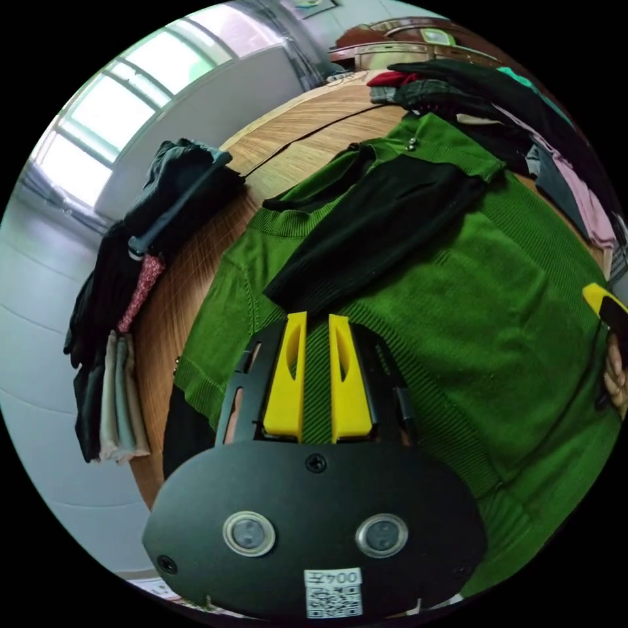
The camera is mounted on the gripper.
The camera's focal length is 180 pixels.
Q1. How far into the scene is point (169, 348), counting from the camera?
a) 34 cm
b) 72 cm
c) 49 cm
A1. a

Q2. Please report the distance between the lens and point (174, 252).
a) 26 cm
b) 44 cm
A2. b

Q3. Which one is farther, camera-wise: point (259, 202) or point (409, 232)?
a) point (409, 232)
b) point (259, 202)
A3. b

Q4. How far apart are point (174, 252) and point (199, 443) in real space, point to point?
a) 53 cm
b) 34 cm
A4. a

